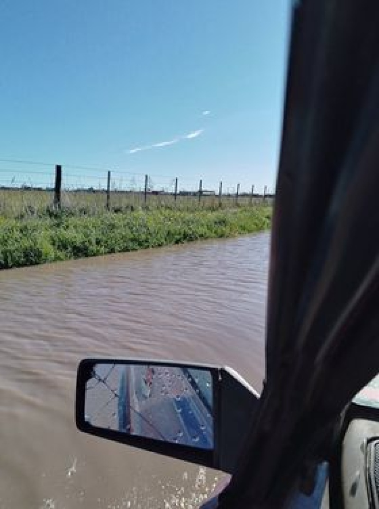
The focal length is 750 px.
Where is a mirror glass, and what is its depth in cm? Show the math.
Position in the image: (152, 402)
Edges: (86, 390), (212, 412)
Apparent size = sqrt((212 - 86)**2 + (412 - 390)**2) = 128 px
Actual size ~ 16.3 cm
Depth = focal length * actual size / apparent size = 750 * 16.3 / 128 = 95.5 cm
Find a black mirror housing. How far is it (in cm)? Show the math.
Position in the image: (166, 407)
Edges: (76, 389), (249, 424)
Apparent size = sqrt((249 - 76)**2 + (424 - 389)**2) = 177 px
Actual size ~ 21.5 cm
Depth = focal length * actual size / apparent size = 750 * 21.5 / 177 = 91.1 cm
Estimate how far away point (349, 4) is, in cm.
50.8
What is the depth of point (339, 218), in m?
0.54
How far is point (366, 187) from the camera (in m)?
0.53
